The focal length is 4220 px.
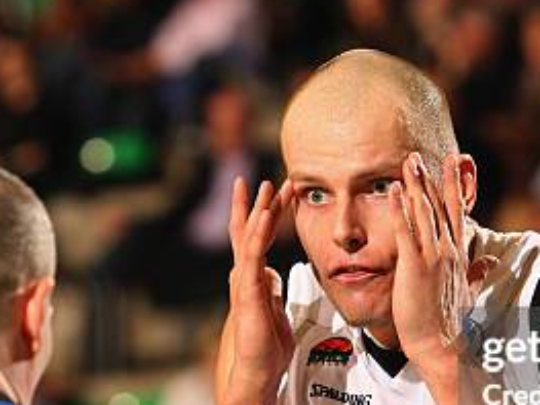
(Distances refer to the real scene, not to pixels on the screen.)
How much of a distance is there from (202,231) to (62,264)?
103cm

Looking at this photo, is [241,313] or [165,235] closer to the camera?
[241,313]

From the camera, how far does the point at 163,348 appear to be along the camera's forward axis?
68.5 feet

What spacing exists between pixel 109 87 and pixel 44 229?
16.3 metres

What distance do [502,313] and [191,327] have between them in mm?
12695

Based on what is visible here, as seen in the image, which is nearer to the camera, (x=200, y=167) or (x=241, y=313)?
(x=241, y=313)

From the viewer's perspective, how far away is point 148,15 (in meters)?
24.6

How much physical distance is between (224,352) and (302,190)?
1.73 feet

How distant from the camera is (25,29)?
25271mm

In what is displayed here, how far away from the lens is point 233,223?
8.06 metres

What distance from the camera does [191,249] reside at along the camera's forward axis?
20.7m

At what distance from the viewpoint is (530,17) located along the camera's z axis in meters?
20.0

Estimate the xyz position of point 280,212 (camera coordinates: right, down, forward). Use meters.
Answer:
(0.02, 0.02, 8.00)

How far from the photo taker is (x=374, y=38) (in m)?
22.0

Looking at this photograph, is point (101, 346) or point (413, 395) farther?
point (101, 346)

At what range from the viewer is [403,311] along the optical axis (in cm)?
735

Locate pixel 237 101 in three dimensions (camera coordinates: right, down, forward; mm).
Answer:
(-158, -483, 20259)

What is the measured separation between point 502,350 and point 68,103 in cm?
1517

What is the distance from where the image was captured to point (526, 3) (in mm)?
20753

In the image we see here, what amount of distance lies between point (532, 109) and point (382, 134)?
11.9 metres

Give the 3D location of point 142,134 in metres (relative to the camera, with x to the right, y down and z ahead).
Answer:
(-0.67, -0.36, 22.35)
